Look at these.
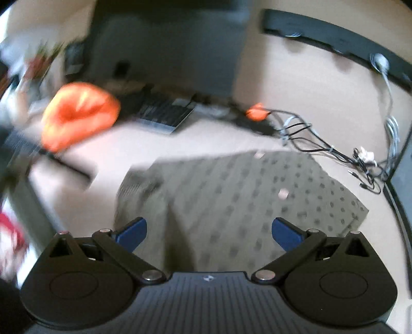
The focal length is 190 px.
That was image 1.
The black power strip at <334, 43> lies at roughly 0.337 meters from the camera.
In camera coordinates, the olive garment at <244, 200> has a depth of 0.240 meters.
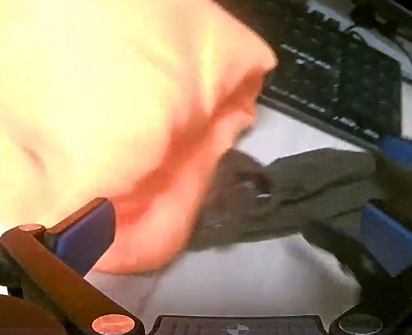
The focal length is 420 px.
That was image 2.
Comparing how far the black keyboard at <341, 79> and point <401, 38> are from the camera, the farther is point <401, 38>.
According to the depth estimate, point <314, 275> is 0.272 meters from the camera.
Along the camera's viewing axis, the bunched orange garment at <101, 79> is 0.174 meters out.
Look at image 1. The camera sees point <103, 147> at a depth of 0.364 meters.
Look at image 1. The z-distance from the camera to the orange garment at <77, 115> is 0.357 meters.
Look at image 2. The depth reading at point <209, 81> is 0.214 meters.
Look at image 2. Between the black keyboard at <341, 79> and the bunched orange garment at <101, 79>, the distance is 0.270 meters.
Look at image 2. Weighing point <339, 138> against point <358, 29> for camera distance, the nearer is point <339, 138>.
